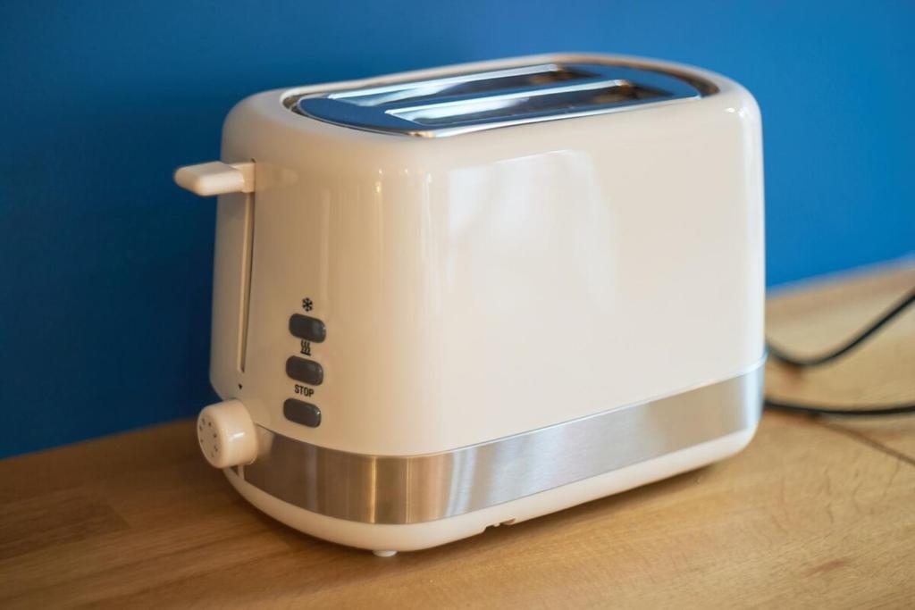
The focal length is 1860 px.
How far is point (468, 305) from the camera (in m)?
0.807
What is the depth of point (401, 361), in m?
0.800
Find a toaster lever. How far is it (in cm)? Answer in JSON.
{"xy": [217, 178], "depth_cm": 81.1}
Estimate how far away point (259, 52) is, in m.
0.946
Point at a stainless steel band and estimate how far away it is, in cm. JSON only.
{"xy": [499, 460], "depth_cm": 83.5}
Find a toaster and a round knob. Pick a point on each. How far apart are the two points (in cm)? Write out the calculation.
Toaster: pixel (482, 292), depth: about 81.0 cm
Round knob: pixel (227, 434), depth: about 83.6 cm
Offset across the image: about 13.0 cm
Depth offset = 83.6 - 81.0 = 2.6 cm
Distance = sqrt(offset across the image^2 + depth offset^2) = sqrt(13.0^2 + 2.6^2) = 13.3 cm
